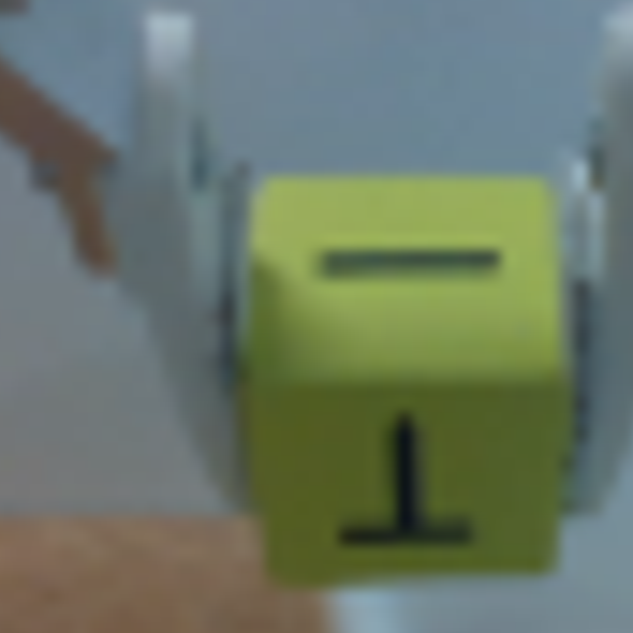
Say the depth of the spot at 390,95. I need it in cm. 45.0
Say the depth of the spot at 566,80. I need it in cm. 45.7
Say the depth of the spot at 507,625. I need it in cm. 45.2
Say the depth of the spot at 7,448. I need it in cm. 47.4
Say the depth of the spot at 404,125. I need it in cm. 45.4
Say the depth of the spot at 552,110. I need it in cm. 46.0
